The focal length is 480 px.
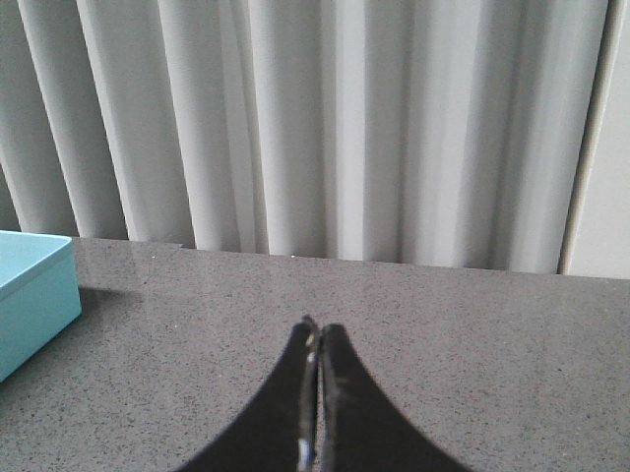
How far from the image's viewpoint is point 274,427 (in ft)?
0.24

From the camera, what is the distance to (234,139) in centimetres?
71.2

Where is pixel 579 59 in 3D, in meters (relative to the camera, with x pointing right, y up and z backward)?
(0.298, 0.190, -0.556)

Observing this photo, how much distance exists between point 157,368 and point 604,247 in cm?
57.4

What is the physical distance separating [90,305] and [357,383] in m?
0.63

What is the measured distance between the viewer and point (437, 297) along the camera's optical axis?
2.040 feet

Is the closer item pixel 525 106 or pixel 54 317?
pixel 54 317

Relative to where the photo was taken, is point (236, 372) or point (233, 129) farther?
point (233, 129)

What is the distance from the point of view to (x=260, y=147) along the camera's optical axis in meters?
0.68

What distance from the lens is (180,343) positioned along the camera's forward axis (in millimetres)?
556

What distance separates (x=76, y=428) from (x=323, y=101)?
0.48 meters

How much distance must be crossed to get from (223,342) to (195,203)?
26.8cm

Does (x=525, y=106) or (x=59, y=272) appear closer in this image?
(x=59, y=272)

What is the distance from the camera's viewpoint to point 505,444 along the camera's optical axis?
0.42 m

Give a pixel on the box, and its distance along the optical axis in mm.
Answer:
(31, 300), 522 mm

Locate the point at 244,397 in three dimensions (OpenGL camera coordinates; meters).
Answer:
(-0.073, -0.169, -0.476)

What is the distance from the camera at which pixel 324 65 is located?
2.108 ft

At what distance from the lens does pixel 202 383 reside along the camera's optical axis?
497 millimetres
